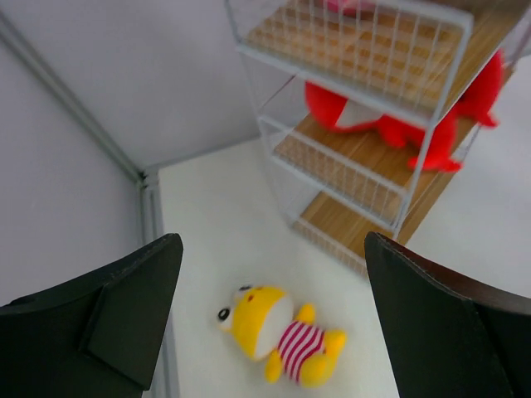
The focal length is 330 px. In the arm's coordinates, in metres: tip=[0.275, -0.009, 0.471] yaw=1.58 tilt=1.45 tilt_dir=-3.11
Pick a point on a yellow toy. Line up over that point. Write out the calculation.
Yellow toy: at (299, 348)
Where the gripper would land: (311, 354)
Offset right in the image ≈ -0.017 m
Offset up in the image ≈ 0.009 m
Image right, in the arm's axes = (cos(yaw), sin(yaw)) = (cos(1.58), sin(1.58)) = (-0.009, 1.000)
Image up, in the arm's axes = (-sin(yaw), cos(yaw)) = (-1.000, -0.009)
Move = offset right × image right + offset up × image up = -0.017 × (-0.009, 1.000) + 0.009 × (-1.000, -0.009) = (-0.009, -0.017) m
Goal = tip + move = (0.275, -0.009) + (-0.009, -0.017) = (0.266, -0.026) m
Length of the move = √((-0.009)² + (-0.017)²) = 0.019 m
Lined up to begin with (within 0.02 m)? 0.019 < 0.02, so yes
